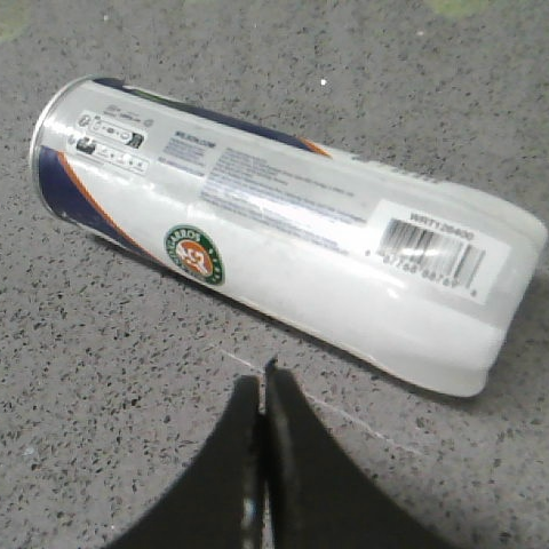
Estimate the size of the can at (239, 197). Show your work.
Physical size ≈ 20.2 cm
Opposite edges: (42, 113), (512, 314)
Size in pixels = √((512 - 42)² + (314 - 113)²) = 511 px
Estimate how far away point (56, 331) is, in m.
0.27
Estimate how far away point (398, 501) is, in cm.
20.6
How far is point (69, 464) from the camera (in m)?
0.23
